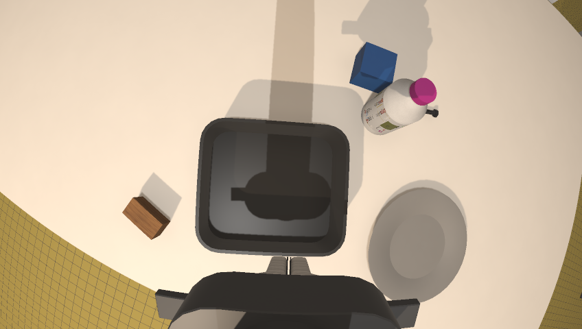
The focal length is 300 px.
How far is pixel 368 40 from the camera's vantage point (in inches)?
17.70

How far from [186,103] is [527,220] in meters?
0.679

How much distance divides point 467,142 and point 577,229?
6.722 feet

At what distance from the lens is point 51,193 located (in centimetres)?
37.2

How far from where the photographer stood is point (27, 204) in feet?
1.192

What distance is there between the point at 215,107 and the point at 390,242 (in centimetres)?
33.1

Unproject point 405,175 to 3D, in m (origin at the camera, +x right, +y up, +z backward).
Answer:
(0.180, -0.017, -0.440)

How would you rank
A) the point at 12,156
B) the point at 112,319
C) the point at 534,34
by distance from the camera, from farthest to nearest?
the point at 112,319, the point at 534,34, the point at 12,156

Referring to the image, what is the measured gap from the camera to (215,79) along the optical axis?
41.6 centimetres

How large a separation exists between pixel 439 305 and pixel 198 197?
1.429ft

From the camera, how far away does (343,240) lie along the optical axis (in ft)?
1.143

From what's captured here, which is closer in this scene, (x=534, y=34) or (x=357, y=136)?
(x=357, y=136)

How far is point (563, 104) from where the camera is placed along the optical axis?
510 millimetres

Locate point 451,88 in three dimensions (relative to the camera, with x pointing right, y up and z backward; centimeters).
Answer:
(28.6, 13.7, -46.3)

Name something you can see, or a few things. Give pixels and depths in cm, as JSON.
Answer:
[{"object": "plate", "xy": [417, 246], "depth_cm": 43.0}, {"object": "bottle", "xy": [398, 105], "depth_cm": 33.1}, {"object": "bolt", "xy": [432, 112], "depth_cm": 44.3}, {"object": "bin", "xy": [272, 188], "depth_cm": 41.2}, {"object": "block", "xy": [145, 216], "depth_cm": 35.5}]

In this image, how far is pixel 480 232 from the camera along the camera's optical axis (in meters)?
0.451

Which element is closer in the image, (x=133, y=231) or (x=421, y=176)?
(x=133, y=231)

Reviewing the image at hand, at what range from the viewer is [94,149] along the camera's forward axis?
0.387 m
